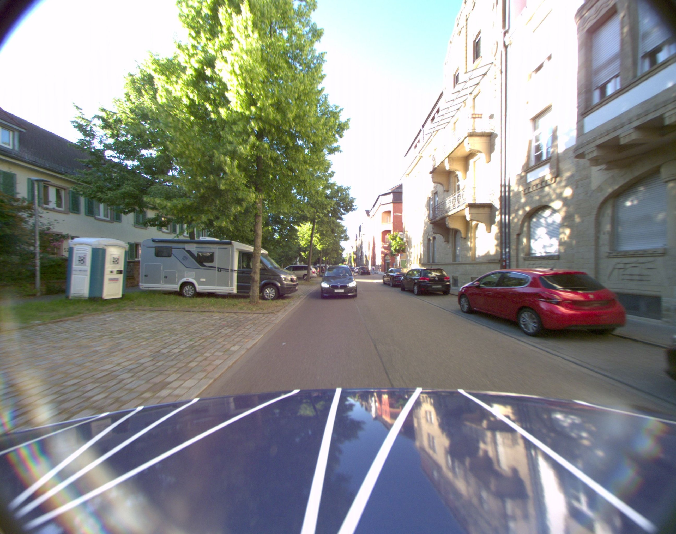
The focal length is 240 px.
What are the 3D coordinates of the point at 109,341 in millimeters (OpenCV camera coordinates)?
(-4882, 1525, 5052)

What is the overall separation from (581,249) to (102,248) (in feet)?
51.3

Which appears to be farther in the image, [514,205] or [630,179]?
[514,205]

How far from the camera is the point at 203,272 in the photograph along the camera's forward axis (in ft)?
33.9

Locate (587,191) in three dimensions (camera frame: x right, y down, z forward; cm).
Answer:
(744, -234, 713)

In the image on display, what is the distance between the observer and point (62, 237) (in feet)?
45.3

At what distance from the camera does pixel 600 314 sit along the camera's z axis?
4.58 meters

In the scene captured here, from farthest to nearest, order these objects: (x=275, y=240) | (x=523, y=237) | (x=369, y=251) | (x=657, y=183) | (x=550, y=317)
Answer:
(x=369, y=251), (x=275, y=240), (x=523, y=237), (x=657, y=183), (x=550, y=317)

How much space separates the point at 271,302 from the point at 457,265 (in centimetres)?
1159

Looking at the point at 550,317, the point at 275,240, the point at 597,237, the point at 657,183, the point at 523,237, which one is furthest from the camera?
the point at 275,240

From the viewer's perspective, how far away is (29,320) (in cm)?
613

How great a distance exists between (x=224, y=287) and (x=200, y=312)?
93.9 inches

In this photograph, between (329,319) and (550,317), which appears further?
(329,319)

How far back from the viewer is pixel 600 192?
674 centimetres

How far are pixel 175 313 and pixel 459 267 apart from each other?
14774 millimetres

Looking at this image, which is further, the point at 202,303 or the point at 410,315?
the point at 202,303

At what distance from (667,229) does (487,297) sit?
4082mm

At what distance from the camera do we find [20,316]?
20.7 ft

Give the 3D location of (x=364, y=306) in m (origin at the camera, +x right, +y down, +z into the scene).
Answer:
(1.04, 1.51, 9.77)

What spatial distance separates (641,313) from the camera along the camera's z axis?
6.05m

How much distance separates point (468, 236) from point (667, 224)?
26.9ft

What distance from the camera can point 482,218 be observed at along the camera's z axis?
11603 mm

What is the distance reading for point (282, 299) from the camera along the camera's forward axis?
11606mm
